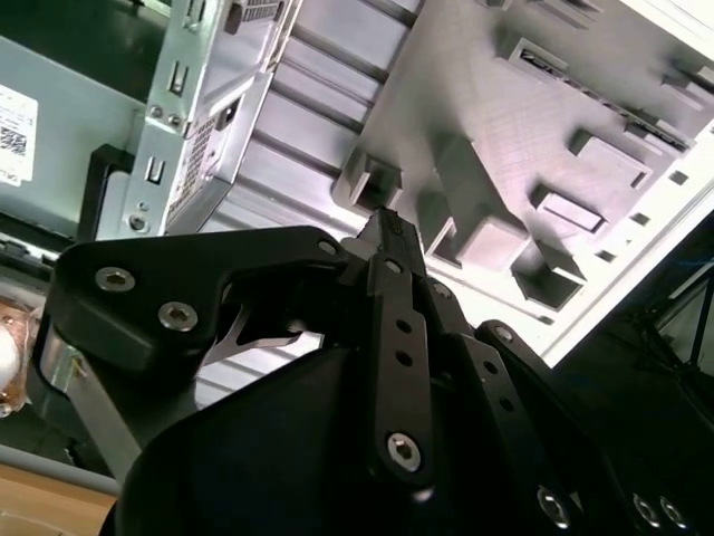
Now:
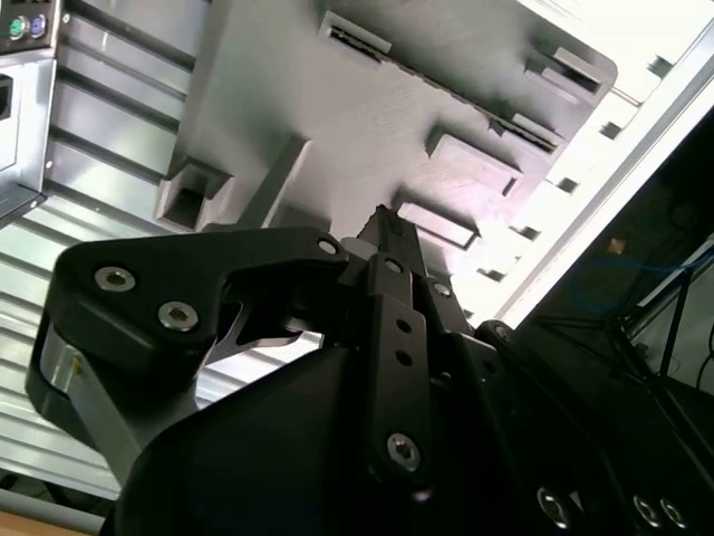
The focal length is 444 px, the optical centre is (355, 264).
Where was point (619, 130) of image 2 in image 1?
out of view
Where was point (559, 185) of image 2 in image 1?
[671, 178]
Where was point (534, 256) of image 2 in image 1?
[643, 240]
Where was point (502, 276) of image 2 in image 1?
[613, 257]
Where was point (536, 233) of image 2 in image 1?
[647, 220]
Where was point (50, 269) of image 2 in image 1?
hidden
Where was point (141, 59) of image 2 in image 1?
[340, 73]
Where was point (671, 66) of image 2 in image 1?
out of view
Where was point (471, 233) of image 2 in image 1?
[599, 219]
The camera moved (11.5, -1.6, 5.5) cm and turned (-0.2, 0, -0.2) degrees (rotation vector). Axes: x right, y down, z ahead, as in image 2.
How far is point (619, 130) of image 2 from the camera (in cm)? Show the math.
Match in image 1: out of view, so can't triangulate
Depth ≈ 26.5 cm
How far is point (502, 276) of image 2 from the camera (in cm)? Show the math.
Match in image 1: (613, 257)
Lens distortion: small
Corrected for the turn = (613, 257) rotated by (0.2, 0, 0.2) degrees = (613, 256)
Shift in x = 613 - 502 = 111 px
Pixels from centre = 613 - 355 = 258 px
Depth = (focal length * move right - pixels from centre * move ahead) / shift = (444 * 11.5 - 258 * 5.5) / 111 = (5106 - 1419) / 111 = 3687 / 111 = 33.2 cm
